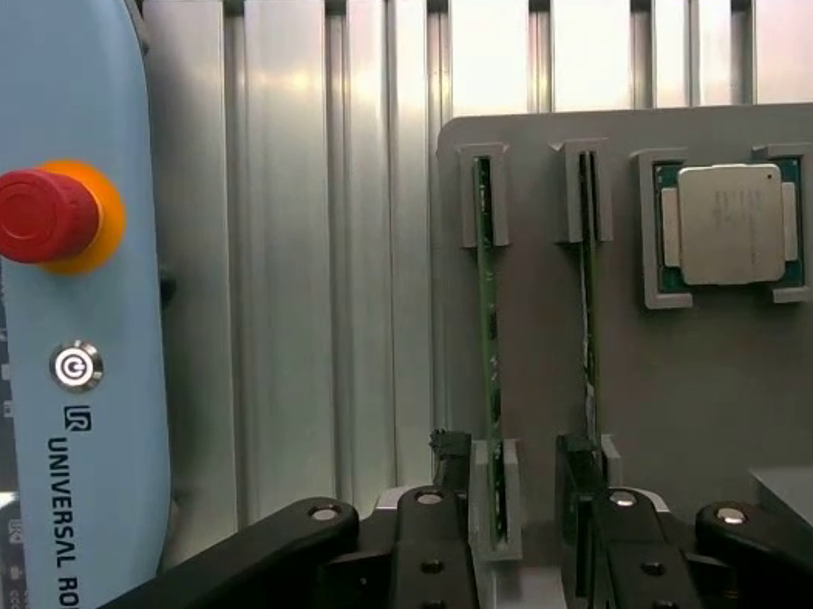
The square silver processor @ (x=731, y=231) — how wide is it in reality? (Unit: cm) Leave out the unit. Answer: 3.8
